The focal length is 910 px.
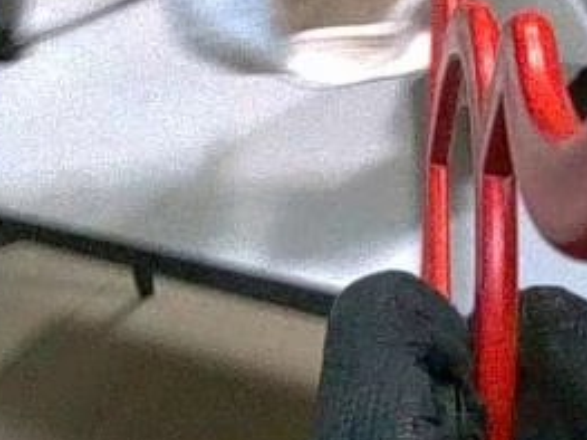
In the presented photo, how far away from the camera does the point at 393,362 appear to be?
0.071 metres

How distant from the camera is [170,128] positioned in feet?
1.400

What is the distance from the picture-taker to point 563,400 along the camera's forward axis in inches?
2.72

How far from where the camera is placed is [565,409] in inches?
2.68

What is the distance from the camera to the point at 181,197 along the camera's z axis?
0.368m

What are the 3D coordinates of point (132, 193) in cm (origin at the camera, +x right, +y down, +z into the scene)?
(-6.5, -1.0, 37.9)

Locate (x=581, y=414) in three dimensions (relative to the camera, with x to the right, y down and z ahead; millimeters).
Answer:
(22, 15, 67)

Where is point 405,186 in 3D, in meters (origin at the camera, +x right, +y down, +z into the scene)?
(0.043, -0.012, 0.344)

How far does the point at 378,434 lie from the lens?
0.208 feet

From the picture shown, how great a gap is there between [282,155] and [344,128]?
0.104 ft

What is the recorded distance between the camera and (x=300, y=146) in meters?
0.389

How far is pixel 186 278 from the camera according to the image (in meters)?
0.335

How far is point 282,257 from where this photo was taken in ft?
1.042
